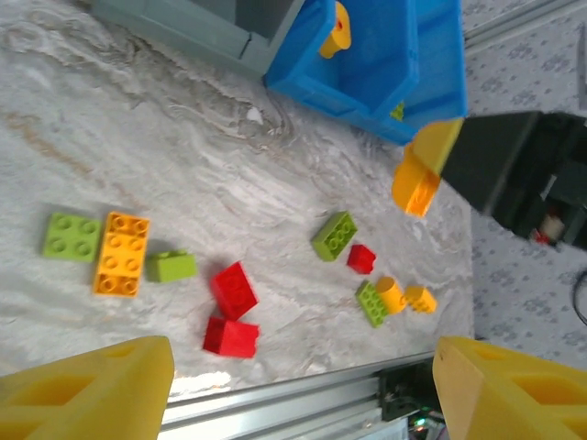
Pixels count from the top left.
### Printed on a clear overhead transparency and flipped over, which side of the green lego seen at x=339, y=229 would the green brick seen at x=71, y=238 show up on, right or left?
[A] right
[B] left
A

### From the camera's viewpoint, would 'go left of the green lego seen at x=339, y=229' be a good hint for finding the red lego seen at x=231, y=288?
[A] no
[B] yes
B

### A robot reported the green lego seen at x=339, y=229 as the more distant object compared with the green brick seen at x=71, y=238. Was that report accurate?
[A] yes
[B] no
A

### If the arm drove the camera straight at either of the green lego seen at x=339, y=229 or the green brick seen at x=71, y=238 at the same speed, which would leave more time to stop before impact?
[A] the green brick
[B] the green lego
B

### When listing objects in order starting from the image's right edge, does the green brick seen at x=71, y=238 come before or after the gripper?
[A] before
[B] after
B

